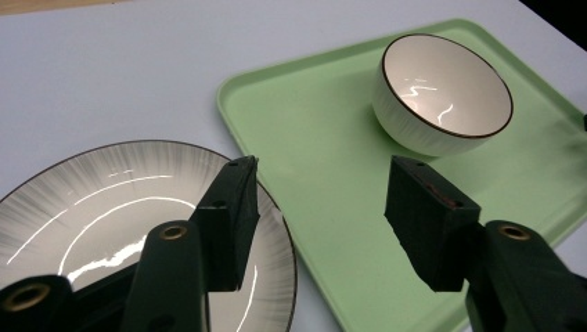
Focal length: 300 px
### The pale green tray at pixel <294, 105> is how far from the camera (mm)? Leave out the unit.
287

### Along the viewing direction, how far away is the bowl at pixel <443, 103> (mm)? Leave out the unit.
289

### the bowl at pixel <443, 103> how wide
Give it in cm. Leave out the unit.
10.9

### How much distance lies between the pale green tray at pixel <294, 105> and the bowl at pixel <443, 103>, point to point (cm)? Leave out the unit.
14.5

